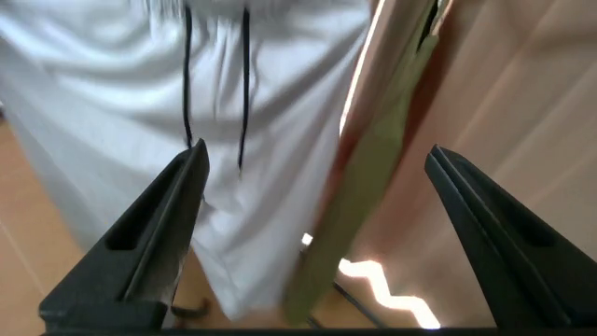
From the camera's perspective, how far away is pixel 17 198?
1.120m

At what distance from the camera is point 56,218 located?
1.095 metres

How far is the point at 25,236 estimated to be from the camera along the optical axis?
103.6 centimetres

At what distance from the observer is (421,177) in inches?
29.48

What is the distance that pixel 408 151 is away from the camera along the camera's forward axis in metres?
0.731

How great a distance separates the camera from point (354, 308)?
1034 mm

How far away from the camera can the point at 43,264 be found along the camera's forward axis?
0.987 metres

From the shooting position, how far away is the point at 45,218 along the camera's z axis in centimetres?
108.6

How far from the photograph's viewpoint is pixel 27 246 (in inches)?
40.01
